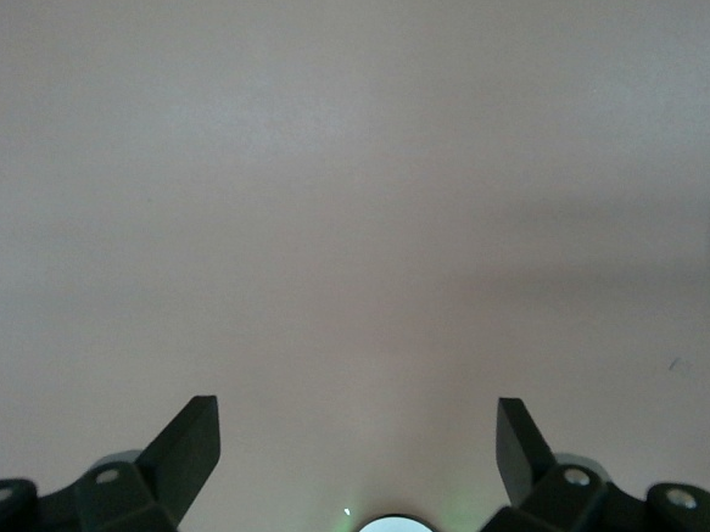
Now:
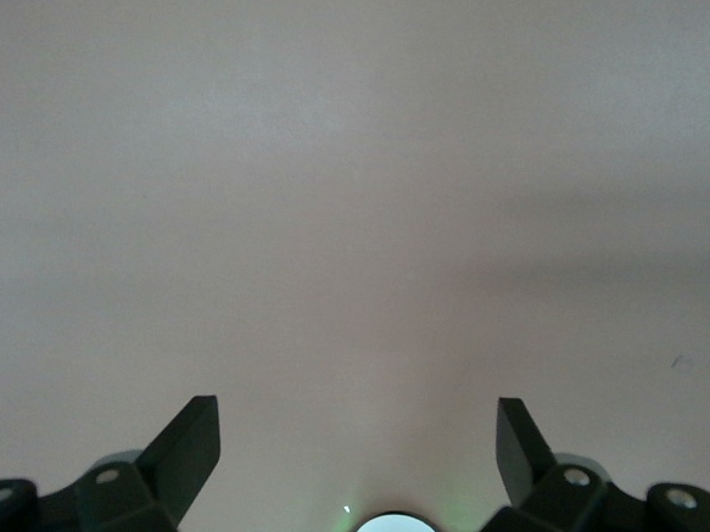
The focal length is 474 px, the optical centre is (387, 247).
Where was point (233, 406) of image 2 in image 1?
[233, 406]
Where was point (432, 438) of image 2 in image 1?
[432, 440]
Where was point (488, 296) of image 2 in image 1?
[488, 298]
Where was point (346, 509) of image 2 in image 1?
[346, 511]
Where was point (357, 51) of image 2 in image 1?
[359, 58]
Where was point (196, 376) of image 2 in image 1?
[197, 377]
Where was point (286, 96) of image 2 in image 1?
[289, 102]
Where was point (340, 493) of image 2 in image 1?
[341, 495]
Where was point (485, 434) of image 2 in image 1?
[484, 435]
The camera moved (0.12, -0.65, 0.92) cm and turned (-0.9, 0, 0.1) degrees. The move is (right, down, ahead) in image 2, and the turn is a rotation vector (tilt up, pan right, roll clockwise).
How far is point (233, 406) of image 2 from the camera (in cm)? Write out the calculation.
Match in image 1: (233, 406)
Lens distortion: small
With the camera's turn undone = (233, 406) rotated by (0.9, 0, -0.1) degrees = (234, 398)
Shift in y = 398 − 406 = -8 px, too small to triangulate
Depth by eye ≈ 69.2 cm
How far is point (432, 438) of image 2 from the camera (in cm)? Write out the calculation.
Match in image 1: (432, 440)
Lens distortion: small
With the camera's turn undone = (432, 440) rotated by (0.9, 0, -0.1) degrees = (432, 431)
Shift in y = 431 − 438 = -7 px, too small to triangulate
Depth by eye ≈ 68.1 cm
